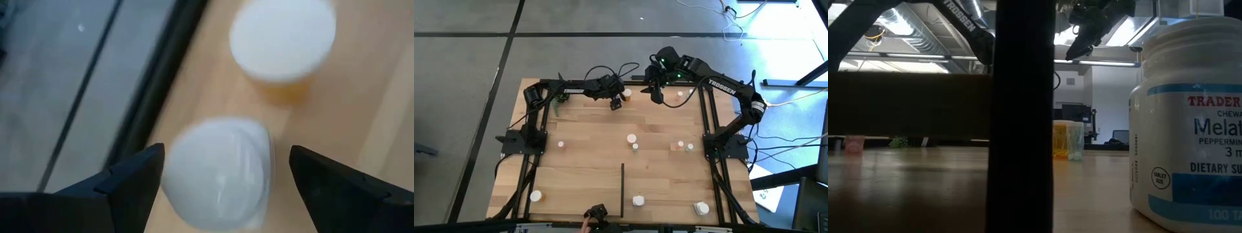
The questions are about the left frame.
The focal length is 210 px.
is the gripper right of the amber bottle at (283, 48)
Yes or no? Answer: no
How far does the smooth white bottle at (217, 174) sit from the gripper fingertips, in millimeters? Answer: 16
